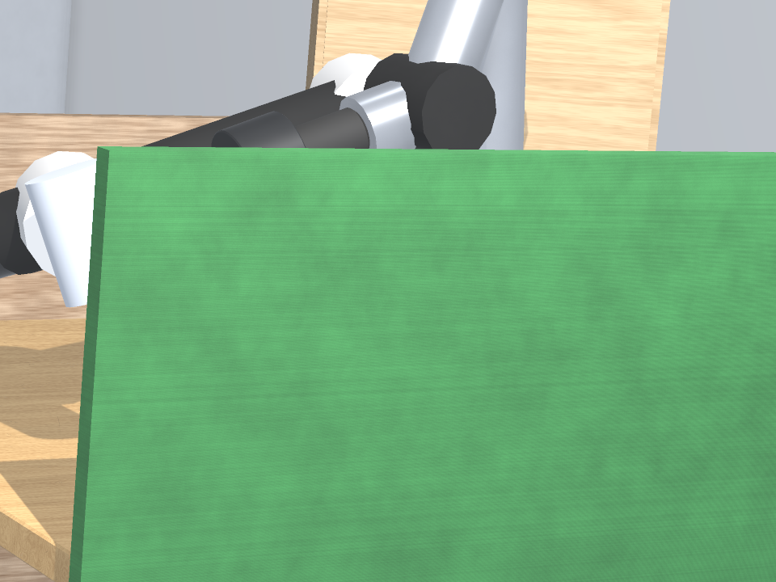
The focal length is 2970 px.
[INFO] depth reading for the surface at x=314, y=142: 2.44 meters.
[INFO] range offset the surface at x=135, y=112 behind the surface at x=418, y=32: 4.83 meters.
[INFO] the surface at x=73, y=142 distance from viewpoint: 3.41 meters.
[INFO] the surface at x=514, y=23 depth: 2.56 meters.
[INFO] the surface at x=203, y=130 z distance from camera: 2.61 meters.
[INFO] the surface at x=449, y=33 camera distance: 2.50 meters.
